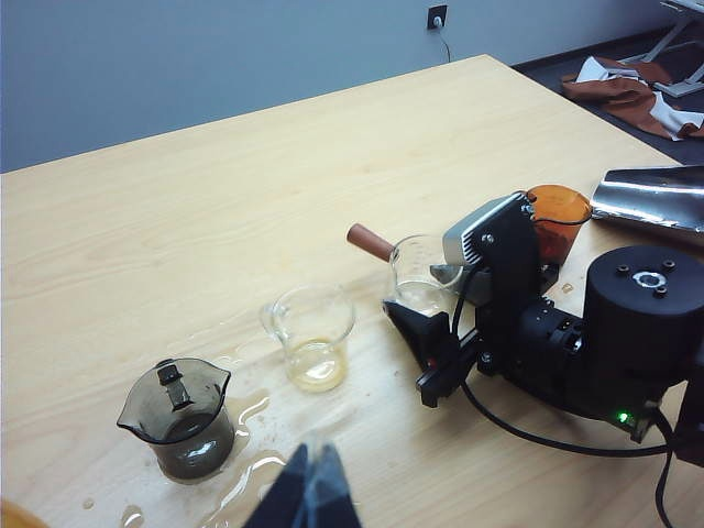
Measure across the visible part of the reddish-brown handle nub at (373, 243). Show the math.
Actual size ≈ 4.2 cm
Opposite edges: (349, 230), (390, 253)
Size in pixels = √((390 - 349)² + (253 - 230)²) = 47 px
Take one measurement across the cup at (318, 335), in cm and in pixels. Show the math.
Actual size ≈ 6.7 cm
Opposite edges: (283, 353), (355, 318)
Size in pixels = √((355 - 283)² + (353 - 318)²) = 80 px
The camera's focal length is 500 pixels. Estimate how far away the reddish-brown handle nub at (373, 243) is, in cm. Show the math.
Depth = focal length × actual size / size in pixels = 500 × 4.2 / 47 = 44.7 cm
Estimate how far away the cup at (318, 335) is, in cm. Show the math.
Depth = focal length × actual size / size in pixels = 500 × 6.7 / 80 = 41.9 cm
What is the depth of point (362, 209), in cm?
53.9
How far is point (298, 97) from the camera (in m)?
1.98
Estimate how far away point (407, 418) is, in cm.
36.6
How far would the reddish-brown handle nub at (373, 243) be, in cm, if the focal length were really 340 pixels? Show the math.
Depth = focal length × actual size / size in pixels = 340 × 4.2 / 47 = 30.4 cm
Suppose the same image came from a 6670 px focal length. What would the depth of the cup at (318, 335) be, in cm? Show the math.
Depth = focal length × actual size / size in pixels = 6670 × 6.7 / 80 = 558.6 cm
